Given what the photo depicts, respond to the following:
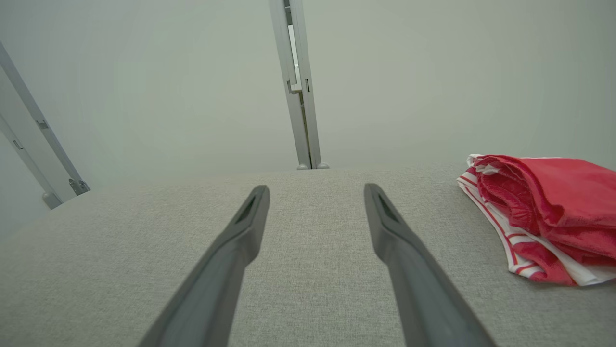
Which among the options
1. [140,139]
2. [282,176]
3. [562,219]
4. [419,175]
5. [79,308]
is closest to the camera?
[562,219]

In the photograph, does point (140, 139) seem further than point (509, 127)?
Yes

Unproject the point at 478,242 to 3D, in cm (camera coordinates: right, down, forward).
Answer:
(18.2, 7.5, 24.8)

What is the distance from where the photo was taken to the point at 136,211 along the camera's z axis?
16.04 inches

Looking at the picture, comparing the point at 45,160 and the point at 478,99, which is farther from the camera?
the point at 45,160

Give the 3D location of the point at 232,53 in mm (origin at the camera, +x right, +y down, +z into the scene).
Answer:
(-209, -328, 659)

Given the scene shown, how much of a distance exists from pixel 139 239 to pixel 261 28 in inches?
22.12

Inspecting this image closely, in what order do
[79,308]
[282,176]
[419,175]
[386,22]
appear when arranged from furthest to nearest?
1. [386,22]
2. [282,176]
3. [419,175]
4. [79,308]

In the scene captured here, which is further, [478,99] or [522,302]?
[478,99]

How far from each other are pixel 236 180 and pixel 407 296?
1.437ft

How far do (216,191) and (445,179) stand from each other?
387 millimetres

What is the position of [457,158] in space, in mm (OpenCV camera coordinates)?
(441, -37, 693)

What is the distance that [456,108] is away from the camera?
2.064 ft

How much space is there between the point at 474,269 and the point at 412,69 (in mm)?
533

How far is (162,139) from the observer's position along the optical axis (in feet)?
2.74

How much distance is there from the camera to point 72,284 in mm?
279

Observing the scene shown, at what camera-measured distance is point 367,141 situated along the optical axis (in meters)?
0.71

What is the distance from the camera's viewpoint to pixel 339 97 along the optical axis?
670mm

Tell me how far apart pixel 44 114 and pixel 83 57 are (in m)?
0.36

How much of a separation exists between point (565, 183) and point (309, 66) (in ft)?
1.89

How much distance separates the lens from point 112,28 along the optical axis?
2.198 feet

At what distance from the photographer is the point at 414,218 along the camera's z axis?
293 millimetres

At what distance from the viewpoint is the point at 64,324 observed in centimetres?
23.1
